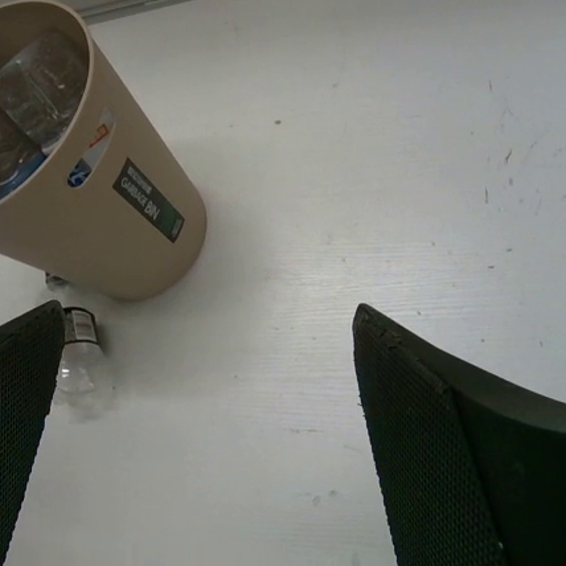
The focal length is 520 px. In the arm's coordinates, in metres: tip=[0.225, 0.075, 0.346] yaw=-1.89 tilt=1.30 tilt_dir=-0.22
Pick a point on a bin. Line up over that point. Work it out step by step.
Bin: at (121, 234)
Spot straight below the gripper: (357, 419)
Offset right in the picture ~ -0.165 m
Offset up in the picture ~ 0.138 m
Picture right, in the arm's axes = (cos(yaw), sin(yaw)) = (cos(-1.89), sin(-1.89)) = (-0.314, -0.949)
Picture up, in the arm's axes = (-sin(yaw), cos(yaw)) = (0.949, -0.314)
Move = offset right * picture right + offset up * picture up = -0.165 * (-0.314, -0.949) + 0.138 * (0.949, -0.314) = (0.183, 0.113) m
Goal = tip + move = (0.225, 0.075) + (0.183, 0.113) = (0.408, 0.188) m
Length of the move = sqrt(0.183**2 + 0.113**2) = 0.215 m
Lined up to begin with (within 0.02 m)? 0.215 >= 0.02, so no
